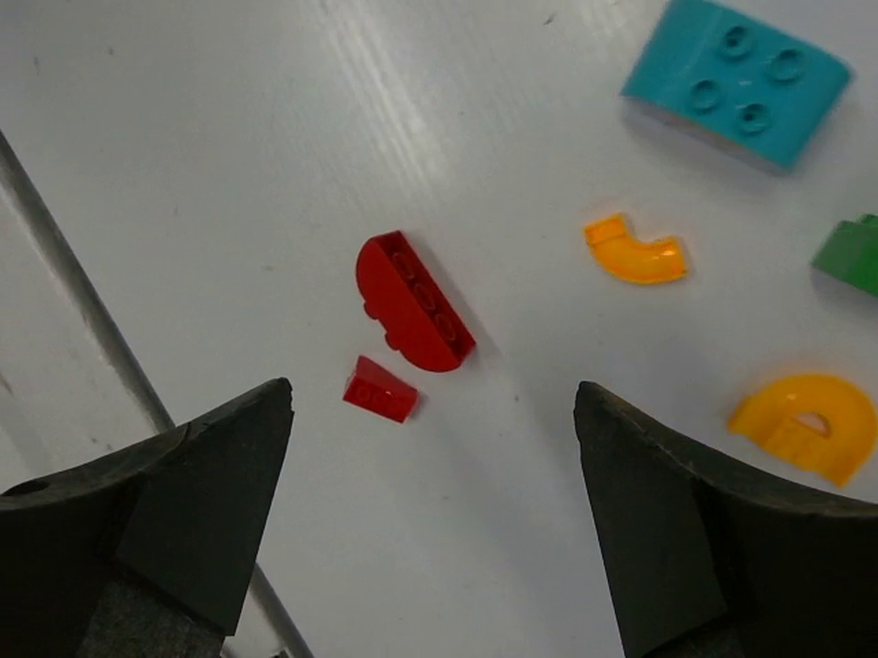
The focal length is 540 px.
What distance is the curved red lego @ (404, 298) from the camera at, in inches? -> 8.6 inches
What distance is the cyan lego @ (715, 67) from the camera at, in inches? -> 6.4 inches
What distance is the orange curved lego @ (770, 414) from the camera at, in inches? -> 8.5 inches
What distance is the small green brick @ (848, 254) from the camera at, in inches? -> 7.0 inches
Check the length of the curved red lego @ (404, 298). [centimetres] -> 6.1 centimetres
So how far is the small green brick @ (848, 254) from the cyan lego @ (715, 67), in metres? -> 0.077 metres
